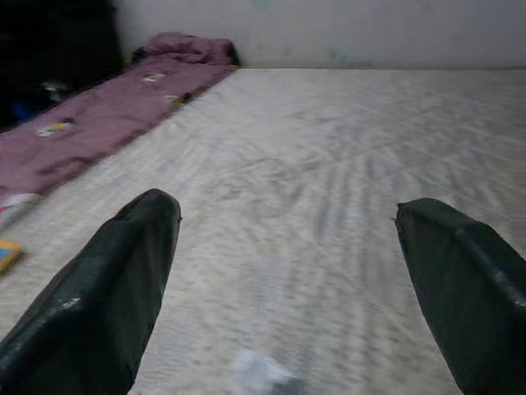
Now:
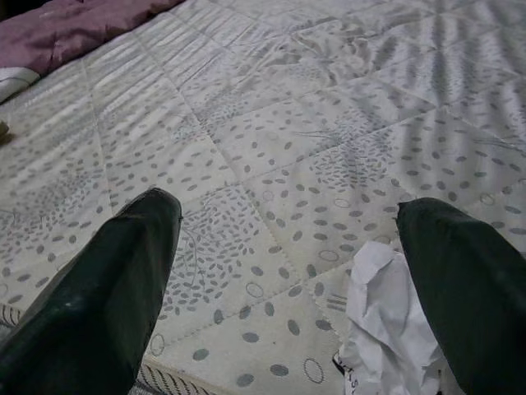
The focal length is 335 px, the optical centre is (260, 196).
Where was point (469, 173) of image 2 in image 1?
[325, 295]
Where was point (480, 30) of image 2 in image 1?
[357, 181]
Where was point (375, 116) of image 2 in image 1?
[280, 250]
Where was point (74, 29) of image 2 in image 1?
[71, 157]
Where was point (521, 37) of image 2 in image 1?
[379, 189]
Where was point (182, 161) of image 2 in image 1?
hidden
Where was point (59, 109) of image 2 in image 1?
[62, 230]
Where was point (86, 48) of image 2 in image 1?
[80, 171]
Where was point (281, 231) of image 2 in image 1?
[214, 335]
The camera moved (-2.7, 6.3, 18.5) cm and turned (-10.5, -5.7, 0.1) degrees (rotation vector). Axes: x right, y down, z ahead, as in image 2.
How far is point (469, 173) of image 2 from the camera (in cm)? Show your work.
In image 1: (325, 295)
Lens distortion: small
Without the rotation = (325, 295) rotated by (10.5, 5.7, -0.1) degrees = (358, 232)
Shift in x = 358 − 469 = -111 px
Pixels from centre = 358 − 260 = 98 px
Depth = (focal length × move right − pixels from centre × move ahead) / shift = (335 × (-2.7) − 98 × 18.5) / (-111) = (-904.5 − 1813) / (-111) = -2717.5 / (-111) = 24.5 cm
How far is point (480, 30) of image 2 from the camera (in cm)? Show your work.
In image 1: (357, 181)
Lens distortion: small
Without the rotation = (357, 181) rotated by (10.5, 5.7, -0.1) degrees = (397, 116)
Shift in y = 116 − 30 = 86 px
Pixels from centre = 116 − 196 = -80 px
Depth = (focal length × move down − pixels from centre × move ahead) / shift = (335 × 6.3 − (-80) × 18.5) / 86 = (2110.5 − (-1480)) / 86 = 3590.5 / 86 = 41.8 cm
